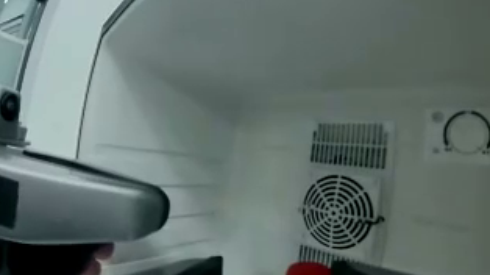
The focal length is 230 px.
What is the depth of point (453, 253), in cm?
17.6
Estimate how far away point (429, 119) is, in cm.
20.6
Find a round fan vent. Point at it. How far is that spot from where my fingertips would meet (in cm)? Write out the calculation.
Where the fingertips would meet: at (261, 257), depth: about 10.7 cm
Round fan vent: at (339, 214), depth: about 23.9 cm
Ahead = object depth - fingertip depth = 23.9 - 10.7 = 13.2 cm
Right of the fingertips: about 7.4 cm
Down from the fingertips: about 1.9 cm
Distance = sqrt(ahead^2 + right^2 + down^2) = sqrt(13.2^2 + 7.4^2 + 1.9^2) = 15.3 cm
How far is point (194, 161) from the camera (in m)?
0.304
